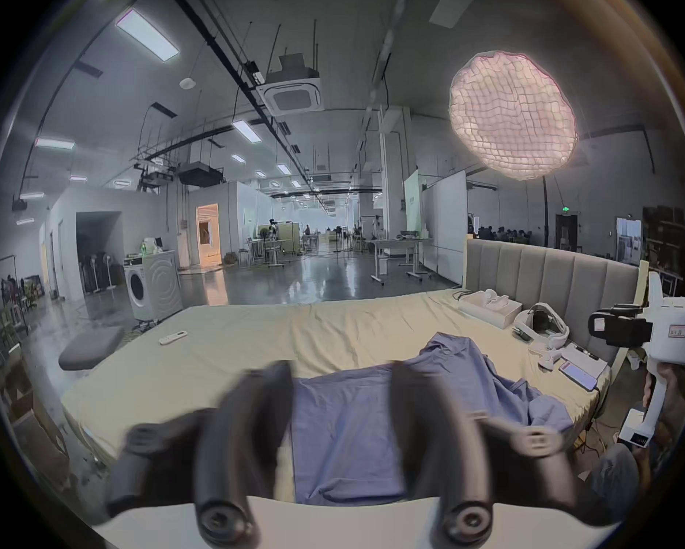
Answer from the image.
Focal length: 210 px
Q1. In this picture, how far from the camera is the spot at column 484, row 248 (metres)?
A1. 1.06 m

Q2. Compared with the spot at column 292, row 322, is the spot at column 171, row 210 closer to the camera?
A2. Nope

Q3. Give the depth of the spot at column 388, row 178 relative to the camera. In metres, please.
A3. 5.58 m

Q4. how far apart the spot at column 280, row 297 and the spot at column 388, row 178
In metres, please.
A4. 4.66 m

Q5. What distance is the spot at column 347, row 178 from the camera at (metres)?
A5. 7.06 m

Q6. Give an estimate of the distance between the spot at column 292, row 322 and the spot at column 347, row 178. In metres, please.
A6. 7.16 m

